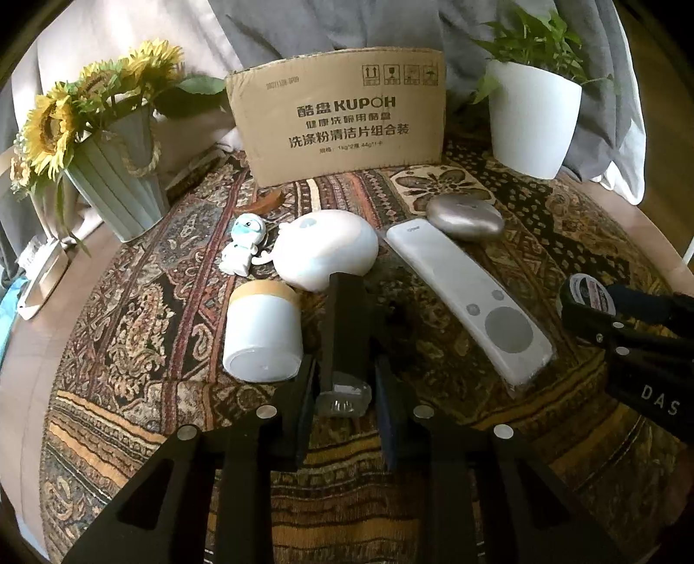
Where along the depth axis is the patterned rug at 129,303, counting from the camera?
~7.3 inches

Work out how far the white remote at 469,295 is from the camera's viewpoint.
~5.5 inches

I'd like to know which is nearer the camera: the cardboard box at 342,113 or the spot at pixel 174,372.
the spot at pixel 174,372

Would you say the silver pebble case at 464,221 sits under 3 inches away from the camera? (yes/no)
no

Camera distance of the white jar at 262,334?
~4.4 inches

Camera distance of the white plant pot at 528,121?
~8.3 inches

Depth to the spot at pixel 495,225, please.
~6.5 inches

